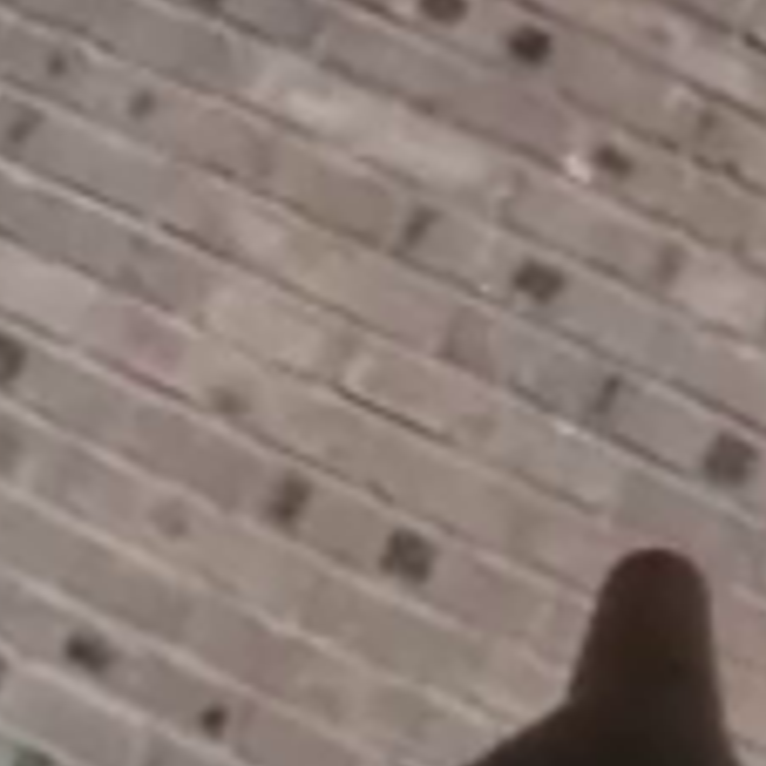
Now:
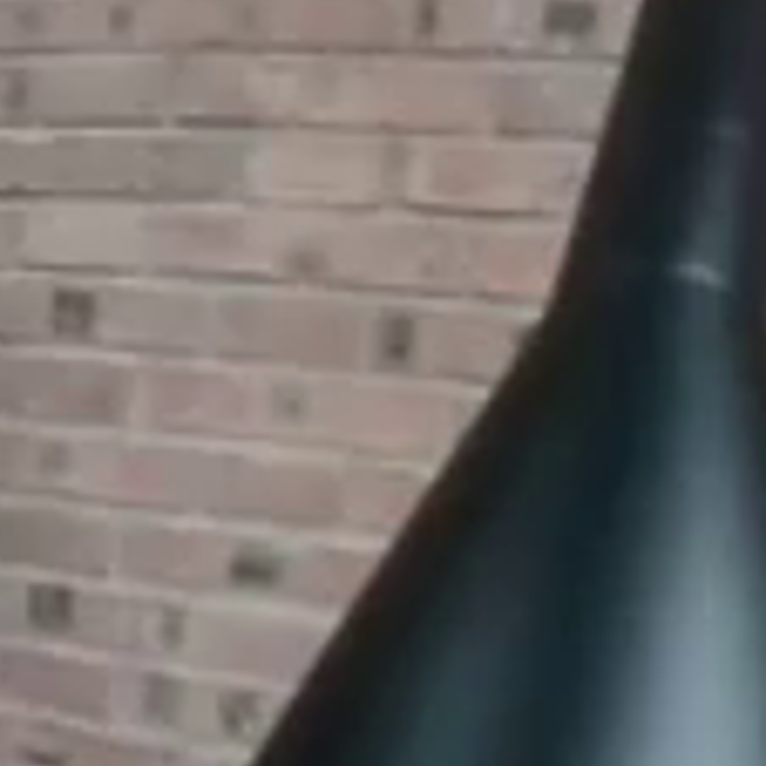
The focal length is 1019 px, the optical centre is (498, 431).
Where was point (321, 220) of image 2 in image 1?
[257, 370]
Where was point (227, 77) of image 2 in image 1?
[219, 205]
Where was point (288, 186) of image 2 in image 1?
[238, 327]
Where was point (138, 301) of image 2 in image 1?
[64, 374]
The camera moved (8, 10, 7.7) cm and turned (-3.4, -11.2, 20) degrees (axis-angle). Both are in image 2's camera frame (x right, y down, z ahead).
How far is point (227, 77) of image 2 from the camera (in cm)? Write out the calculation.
Match in image 1: (219, 205)
Lens distortion: too large to triangulate
Estimated depth: about 73.5 cm
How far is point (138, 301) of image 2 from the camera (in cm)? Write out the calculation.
Match in image 1: (64, 374)
Lens distortion: too large to triangulate
Estimated depth: about 75.1 cm
